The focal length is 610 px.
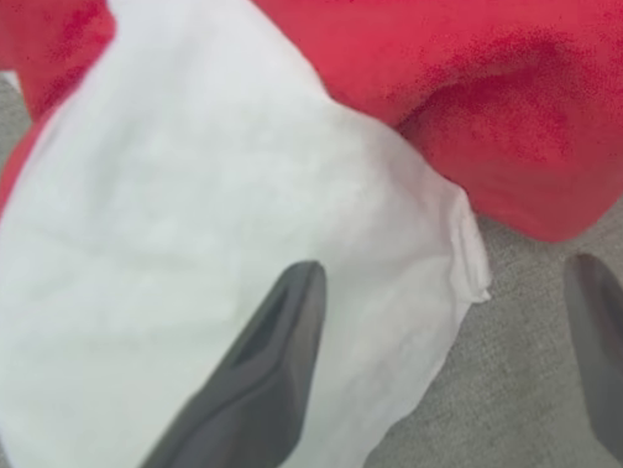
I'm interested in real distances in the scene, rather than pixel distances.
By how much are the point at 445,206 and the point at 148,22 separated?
6.5cm

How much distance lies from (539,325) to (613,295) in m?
0.067

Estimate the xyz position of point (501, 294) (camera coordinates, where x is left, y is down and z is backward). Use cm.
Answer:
(-4.8, 1.6, -15.2)

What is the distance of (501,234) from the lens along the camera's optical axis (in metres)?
0.156

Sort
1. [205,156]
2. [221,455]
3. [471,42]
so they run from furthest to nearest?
1. [205,156]
2. [471,42]
3. [221,455]

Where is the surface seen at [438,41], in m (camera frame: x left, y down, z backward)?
(-0.020, -0.032, -0.099)

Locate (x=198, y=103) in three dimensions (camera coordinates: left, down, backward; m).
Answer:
(0.019, -0.023, -0.117)

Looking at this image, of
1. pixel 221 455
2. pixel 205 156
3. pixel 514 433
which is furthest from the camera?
pixel 514 433

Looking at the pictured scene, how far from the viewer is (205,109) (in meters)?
0.117

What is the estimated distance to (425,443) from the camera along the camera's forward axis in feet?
0.483

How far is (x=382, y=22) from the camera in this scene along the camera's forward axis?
10.7cm

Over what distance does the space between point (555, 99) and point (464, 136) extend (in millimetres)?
20

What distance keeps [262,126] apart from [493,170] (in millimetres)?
46

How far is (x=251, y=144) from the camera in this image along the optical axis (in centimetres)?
11.6

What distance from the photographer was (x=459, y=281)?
13.6cm

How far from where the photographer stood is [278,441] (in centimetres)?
8.6

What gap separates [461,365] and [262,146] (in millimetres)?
75

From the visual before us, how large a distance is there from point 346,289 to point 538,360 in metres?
0.060

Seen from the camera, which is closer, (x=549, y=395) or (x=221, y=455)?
(x=221, y=455)

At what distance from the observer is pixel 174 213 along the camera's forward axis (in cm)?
12.2

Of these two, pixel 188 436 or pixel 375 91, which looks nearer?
pixel 188 436

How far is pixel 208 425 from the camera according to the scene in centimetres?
7.7

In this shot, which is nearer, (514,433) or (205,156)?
(205,156)
